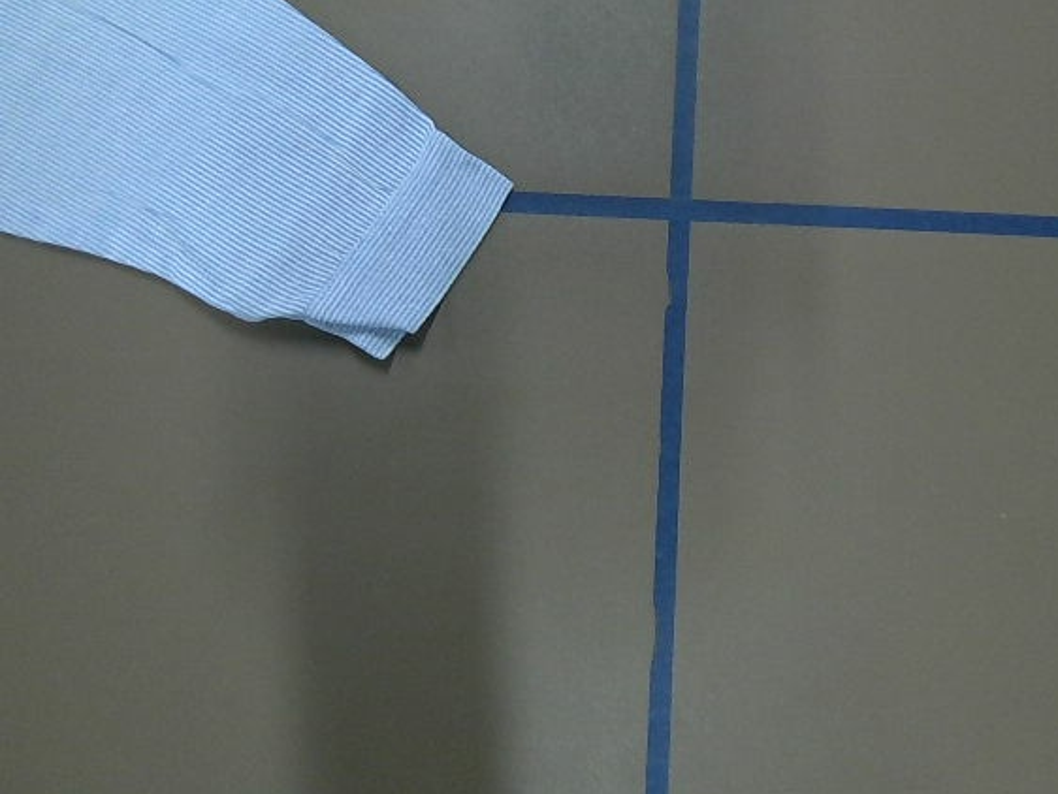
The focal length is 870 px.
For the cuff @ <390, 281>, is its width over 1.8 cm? yes
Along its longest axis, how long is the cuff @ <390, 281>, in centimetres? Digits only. 10.1
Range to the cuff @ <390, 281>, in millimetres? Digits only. 391
